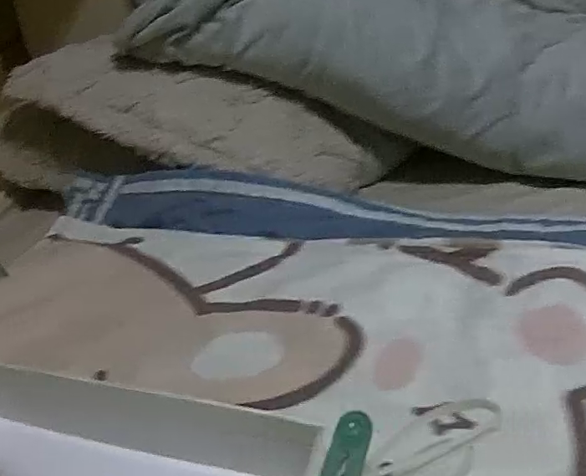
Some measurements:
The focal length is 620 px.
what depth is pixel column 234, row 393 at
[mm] 403 millimeters
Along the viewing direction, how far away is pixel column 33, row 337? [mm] 472 millimeters
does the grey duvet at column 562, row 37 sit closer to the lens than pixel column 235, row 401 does no
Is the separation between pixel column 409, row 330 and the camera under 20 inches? yes
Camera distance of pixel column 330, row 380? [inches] 15.3 inches
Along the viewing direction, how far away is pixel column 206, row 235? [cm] 54.7 centimeters
